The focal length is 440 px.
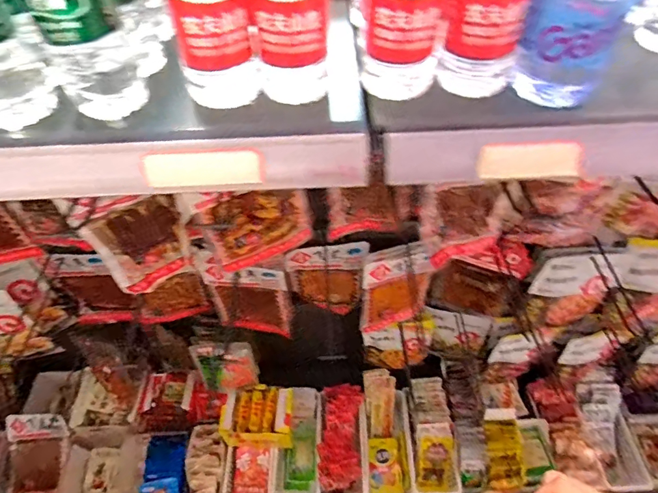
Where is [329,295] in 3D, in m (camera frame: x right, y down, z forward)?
(0.002, 0.114, 0.990)

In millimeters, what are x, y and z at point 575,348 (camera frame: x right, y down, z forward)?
(611, 255, 1065)

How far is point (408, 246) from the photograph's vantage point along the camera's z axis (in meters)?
0.821

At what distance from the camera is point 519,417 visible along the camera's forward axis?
1.186m

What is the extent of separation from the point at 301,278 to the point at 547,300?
20.87 inches

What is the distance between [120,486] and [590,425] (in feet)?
4.299

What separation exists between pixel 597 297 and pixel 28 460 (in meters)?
1.493

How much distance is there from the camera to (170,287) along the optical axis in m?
0.943

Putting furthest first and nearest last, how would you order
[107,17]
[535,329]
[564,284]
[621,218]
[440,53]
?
[535,329], [564,284], [621,218], [440,53], [107,17]

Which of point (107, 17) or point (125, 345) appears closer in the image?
point (107, 17)

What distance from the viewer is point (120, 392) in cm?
119.0

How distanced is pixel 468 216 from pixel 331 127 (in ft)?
1.170

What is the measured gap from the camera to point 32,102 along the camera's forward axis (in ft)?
1.289

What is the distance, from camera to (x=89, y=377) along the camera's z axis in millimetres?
1199

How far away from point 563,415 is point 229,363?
3.055 ft

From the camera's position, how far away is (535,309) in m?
0.953

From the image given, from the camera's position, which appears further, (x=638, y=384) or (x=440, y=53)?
(x=638, y=384)

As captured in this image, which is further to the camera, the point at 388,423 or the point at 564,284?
the point at 388,423

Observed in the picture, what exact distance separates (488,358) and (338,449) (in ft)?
1.507

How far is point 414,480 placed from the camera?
1118 millimetres

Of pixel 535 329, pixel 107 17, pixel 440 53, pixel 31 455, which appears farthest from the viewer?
pixel 31 455

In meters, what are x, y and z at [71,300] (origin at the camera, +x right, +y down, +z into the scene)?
(-0.595, 0.126, 0.999)

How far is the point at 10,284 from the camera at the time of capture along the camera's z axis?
0.892m
